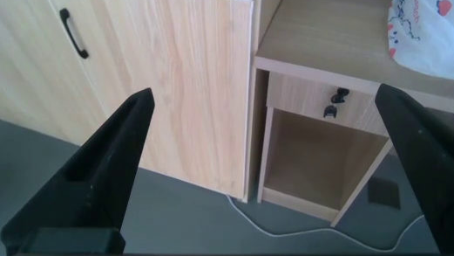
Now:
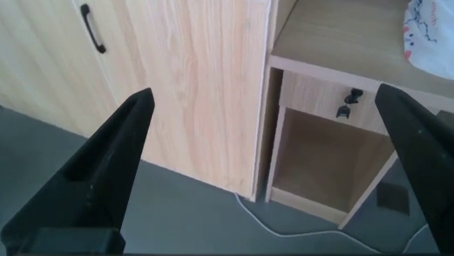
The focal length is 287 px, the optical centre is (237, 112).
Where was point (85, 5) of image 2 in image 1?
[65, 10]
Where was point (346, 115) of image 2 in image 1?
[333, 115]
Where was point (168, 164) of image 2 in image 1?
[158, 168]
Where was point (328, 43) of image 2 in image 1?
[313, 42]
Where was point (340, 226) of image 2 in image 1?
[332, 224]
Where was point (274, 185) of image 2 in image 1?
[265, 186]
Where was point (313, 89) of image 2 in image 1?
[299, 89]
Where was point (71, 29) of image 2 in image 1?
[52, 34]
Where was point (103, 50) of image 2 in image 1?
[85, 55]
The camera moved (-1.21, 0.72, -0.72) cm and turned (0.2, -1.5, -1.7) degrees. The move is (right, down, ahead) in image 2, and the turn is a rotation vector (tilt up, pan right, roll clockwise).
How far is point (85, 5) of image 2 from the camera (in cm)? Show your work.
Same point in image 1: (65, 10)
Lens distortion: small
Corrected for the turn = (65, 10) rotated by (-0.2, 1.5, 1.7) degrees = (78, 8)
Disparity in x = 78 - 85 = -7 px, too small to triangulate
Estimated depth ≈ 59.3 cm
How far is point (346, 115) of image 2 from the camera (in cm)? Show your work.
Same point in image 1: (333, 115)
Lens distortion: small
Corrected for the turn = (333, 115) rotated by (-0.2, 1.5, 1.7) degrees = (341, 119)
Disparity in x = 341 - 346 = -5 px, too small to triangulate
Estimated depth ≈ 56.1 cm
